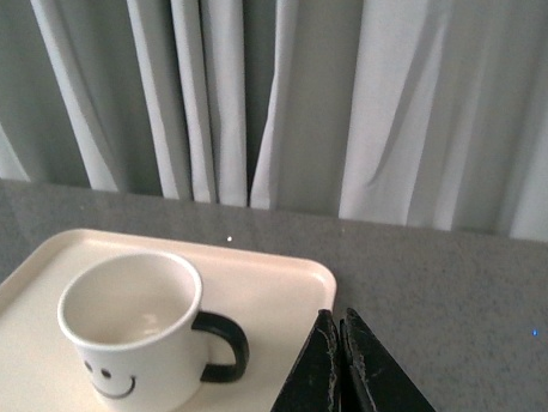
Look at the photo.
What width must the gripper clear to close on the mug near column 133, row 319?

85 mm

